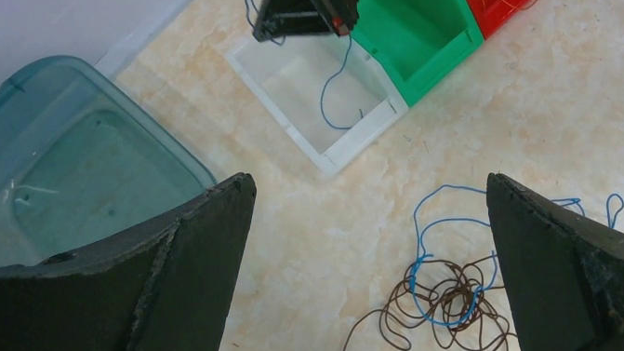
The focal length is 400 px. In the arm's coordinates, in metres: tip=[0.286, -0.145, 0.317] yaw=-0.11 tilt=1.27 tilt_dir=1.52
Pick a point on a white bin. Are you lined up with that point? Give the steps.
White bin: at (286, 71)
Spot straight below the gripper: (424, 258)
Error right in the image ≈ -0.166 m
Error up in the image ≈ 0.236 m
Image right, in the arm's axes = (cos(yaw), sin(yaw)) = (cos(-0.11), sin(-0.11)) = (0.994, -0.110)
Image up, in the arm's axes = (-sin(yaw), cos(yaw)) = (0.110, 0.994)
Move = error right × image right + error up × image up = -0.166 × (0.994, -0.110) + 0.236 × (0.110, 0.994) = (-0.139, 0.253) m
Target = tip + move = (0.286, -0.145) + (-0.139, 0.253) = (0.147, 0.108) m
Length of the move = √((-0.139)² + 0.253²) = 0.289 m
Lined up (within 0.02 m)? 0.289 ≥ 0.02, so no
